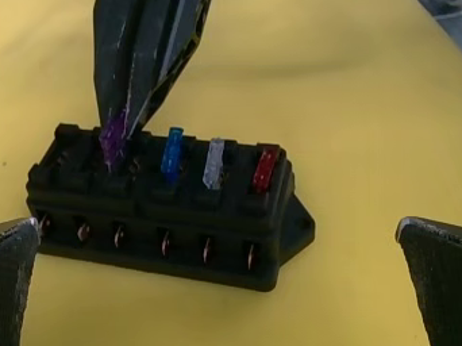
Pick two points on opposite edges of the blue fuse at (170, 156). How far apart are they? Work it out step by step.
Real size ≈ 1.9 cm
Endpoints: (169, 183), (173, 127)
Apparent size = √((173 − 169)² + (183 − 127)²) = 56 px
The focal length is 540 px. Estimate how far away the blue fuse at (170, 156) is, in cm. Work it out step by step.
Depth = focal length × real size ÷ apparent size = 540 × 1.9 ÷ 56 = 18.3 cm
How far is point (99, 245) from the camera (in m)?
0.18
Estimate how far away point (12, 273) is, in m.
0.09
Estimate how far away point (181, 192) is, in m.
0.17
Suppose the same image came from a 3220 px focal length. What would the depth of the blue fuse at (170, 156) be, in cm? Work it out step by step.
Depth = focal length × real size ÷ apparent size = 3220 × 1.9 ÷ 56 = 109.2 cm
